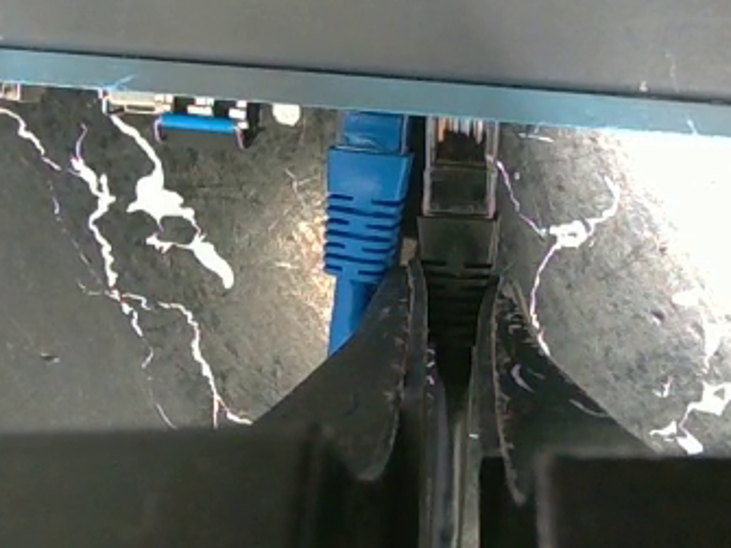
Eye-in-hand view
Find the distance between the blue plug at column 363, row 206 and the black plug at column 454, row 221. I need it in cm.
1.6 cm
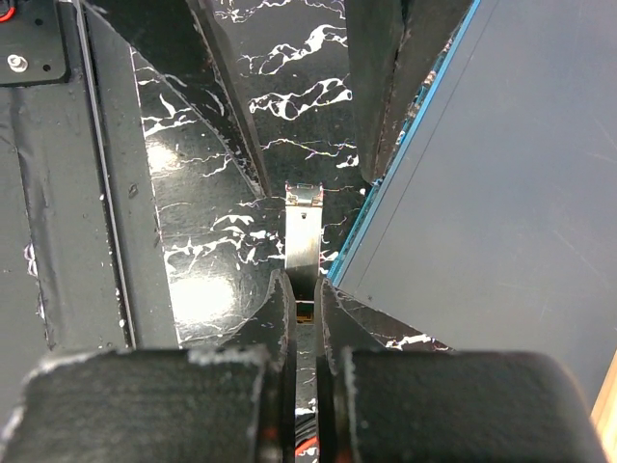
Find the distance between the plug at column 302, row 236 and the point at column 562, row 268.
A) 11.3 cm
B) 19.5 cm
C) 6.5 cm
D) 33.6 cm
D
